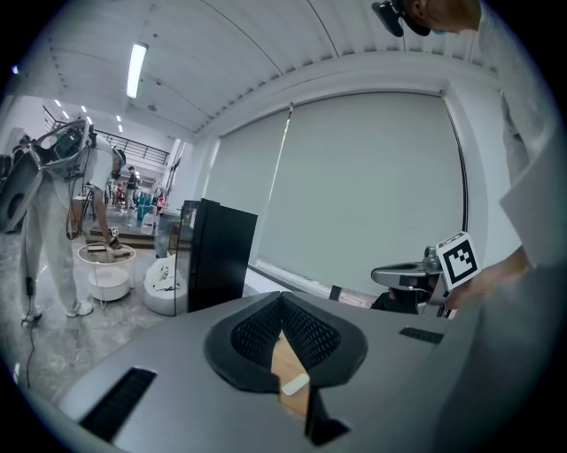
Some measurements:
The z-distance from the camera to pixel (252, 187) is one hundred fifty-nine centimetres.
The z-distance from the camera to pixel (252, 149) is one hundred seventy-one centimetres.
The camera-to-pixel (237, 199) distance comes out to one hundred seventy-two centimetres.
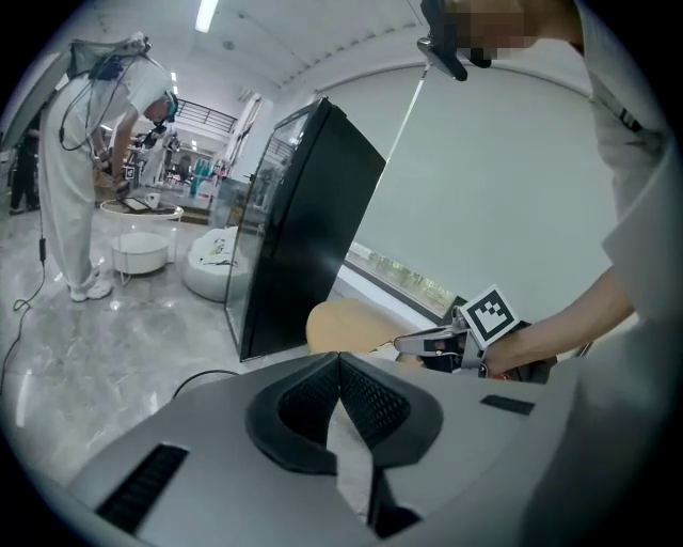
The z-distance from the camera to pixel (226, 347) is sixty-five centimetres.
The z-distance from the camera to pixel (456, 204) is seventy-eight centimetres.
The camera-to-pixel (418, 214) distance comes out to ninety-two centimetres.
